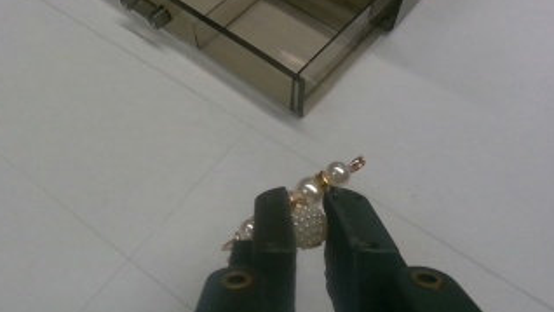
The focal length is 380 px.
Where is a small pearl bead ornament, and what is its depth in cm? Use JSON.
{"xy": [307, 237], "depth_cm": 9.4}
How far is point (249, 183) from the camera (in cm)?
19.2
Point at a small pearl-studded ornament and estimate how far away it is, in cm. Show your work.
Location: (307, 215)
Edges: (307, 207), (314, 246)
Size in pixels = sqrt((314 - 307)^2 + (246 - 207)^2) = 40 px
Real size ≈ 1.0 cm
Depth = focal length * real size / size in pixels = 380 * 1.0 / 40 = 9.5 cm
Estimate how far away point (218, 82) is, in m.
0.218
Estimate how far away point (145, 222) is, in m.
0.183
